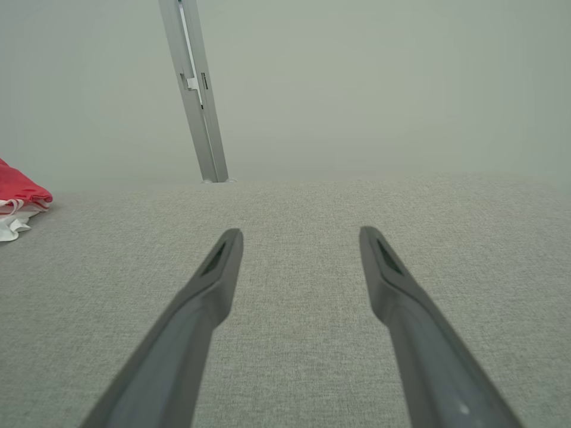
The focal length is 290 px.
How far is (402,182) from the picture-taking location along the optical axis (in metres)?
0.431

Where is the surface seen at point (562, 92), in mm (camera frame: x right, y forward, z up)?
(633, 635, 278)

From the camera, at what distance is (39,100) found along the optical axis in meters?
0.728

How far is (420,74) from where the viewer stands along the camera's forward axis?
2.102 feet

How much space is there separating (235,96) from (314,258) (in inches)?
21.27

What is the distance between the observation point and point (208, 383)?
0.637ft

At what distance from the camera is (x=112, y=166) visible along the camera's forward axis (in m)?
0.812

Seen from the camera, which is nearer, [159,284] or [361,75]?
[159,284]

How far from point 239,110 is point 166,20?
0.776 feet

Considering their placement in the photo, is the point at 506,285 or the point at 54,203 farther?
the point at 54,203

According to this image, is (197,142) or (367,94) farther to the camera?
(197,142)

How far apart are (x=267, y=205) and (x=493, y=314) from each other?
263mm

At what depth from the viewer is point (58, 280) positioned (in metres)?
0.286

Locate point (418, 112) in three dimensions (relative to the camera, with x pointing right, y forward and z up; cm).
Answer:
(31.3, 68.3, 24.1)

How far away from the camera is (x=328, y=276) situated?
0.871 ft

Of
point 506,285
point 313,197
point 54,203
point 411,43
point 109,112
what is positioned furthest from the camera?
point 109,112

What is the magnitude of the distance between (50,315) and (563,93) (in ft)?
3.258

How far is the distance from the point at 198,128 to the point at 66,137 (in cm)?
36.6

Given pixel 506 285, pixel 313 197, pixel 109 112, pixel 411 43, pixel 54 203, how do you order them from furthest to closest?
pixel 109 112
pixel 411 43
pixel 54 203
pixel 313 197
pixel 506 285

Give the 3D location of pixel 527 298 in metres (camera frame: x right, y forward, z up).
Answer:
(0.199, 0.233, -0.069)

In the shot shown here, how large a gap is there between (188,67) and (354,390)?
711mm

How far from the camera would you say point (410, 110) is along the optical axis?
68.2 cm

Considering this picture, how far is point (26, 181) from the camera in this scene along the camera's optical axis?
416 millimetres
